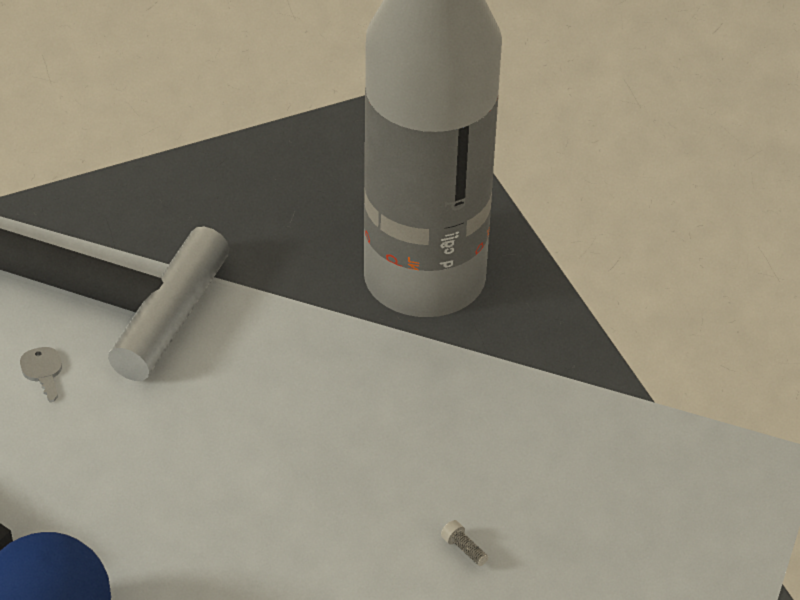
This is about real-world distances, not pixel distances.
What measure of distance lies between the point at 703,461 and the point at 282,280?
0.28 m

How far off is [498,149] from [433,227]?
60.29 inches

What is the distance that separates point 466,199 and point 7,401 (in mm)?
292

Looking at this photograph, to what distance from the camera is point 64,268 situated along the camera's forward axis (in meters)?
1.27

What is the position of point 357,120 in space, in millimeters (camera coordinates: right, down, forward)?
(-28, -120, 1403)

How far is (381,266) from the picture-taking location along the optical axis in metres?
1.26

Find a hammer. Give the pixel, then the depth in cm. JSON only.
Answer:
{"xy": [126, 289], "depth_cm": 125.8}

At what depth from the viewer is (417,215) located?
3.996 ft

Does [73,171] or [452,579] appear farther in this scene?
[73,171]

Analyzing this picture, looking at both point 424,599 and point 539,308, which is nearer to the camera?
point 424,599

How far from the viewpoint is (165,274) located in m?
1.26

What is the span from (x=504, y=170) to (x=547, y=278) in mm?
1421

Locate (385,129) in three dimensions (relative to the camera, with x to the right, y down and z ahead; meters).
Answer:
(-0.008, -0.096, 1.183)

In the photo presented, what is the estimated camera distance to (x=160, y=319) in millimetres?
1238

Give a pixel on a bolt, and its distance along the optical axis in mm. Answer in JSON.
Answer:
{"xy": [463, 542], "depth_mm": 1148}

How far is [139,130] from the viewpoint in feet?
9.04

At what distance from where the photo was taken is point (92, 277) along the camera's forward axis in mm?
1264

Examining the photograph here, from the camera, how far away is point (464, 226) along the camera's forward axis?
1.23 meters

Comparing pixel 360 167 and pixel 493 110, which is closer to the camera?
pixel 493 110
